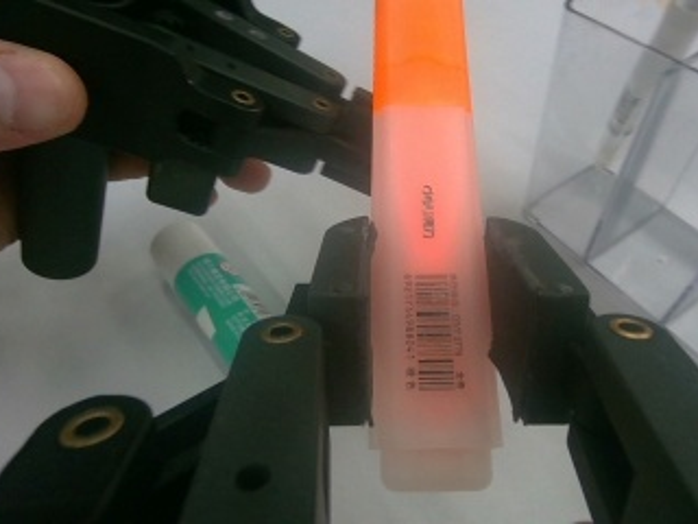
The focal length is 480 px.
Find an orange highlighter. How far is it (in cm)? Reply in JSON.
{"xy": [435, 385], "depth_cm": 8.4}
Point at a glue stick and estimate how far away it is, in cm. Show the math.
Location: (217, 295)
Edges: (184, 305), (236, 272)
Size in pixels = √((236 − 184)² + (305 − 272)²) = 62 px
Actual size ≈ 2.4 cm
Depth = focal length × actual size / size in pixels = 480 × 2.4 / 62 = 18.6 cm
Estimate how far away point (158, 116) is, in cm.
11.0
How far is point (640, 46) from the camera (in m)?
0.140
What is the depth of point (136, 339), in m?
0.203
